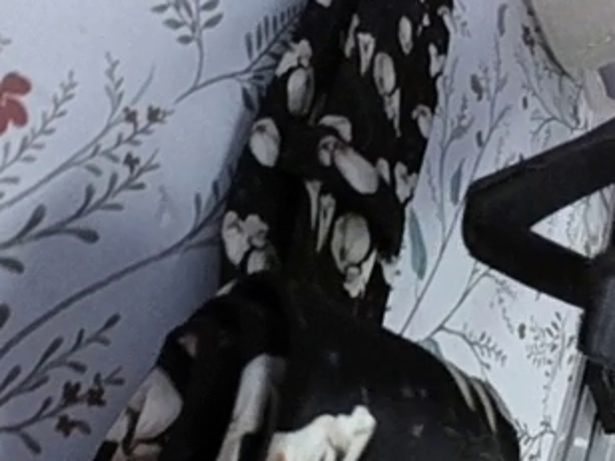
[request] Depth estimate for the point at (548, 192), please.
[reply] 14.0 centimeters.
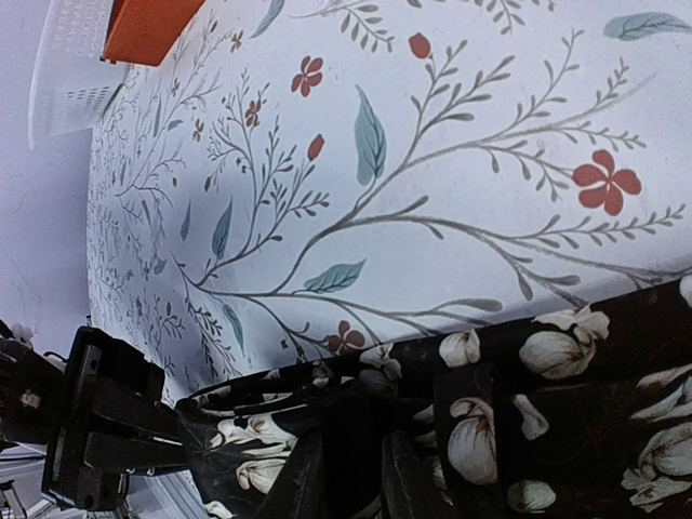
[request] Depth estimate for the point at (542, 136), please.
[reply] 7.3 centimeters.
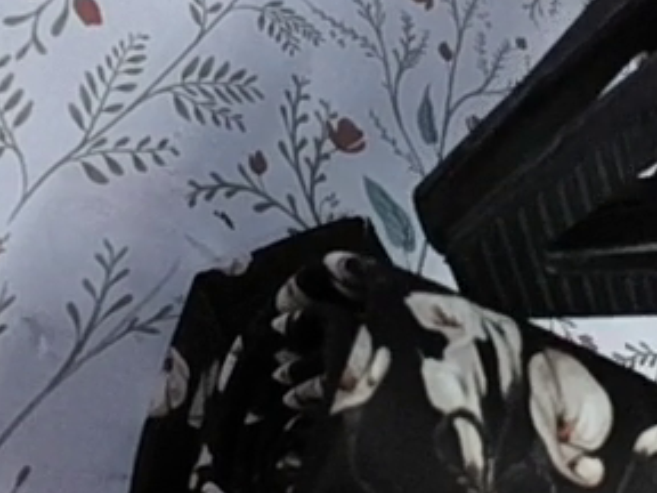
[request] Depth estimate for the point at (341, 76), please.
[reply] 22.9 centimeters.
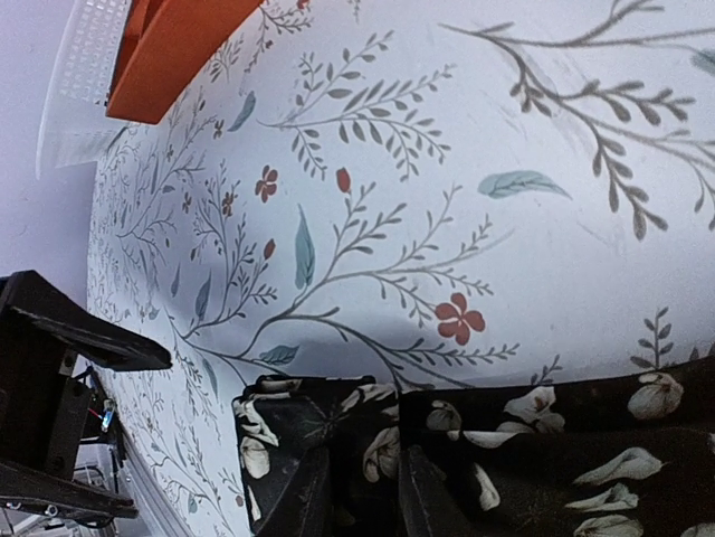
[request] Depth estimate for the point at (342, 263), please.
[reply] 13.0 centimeters.
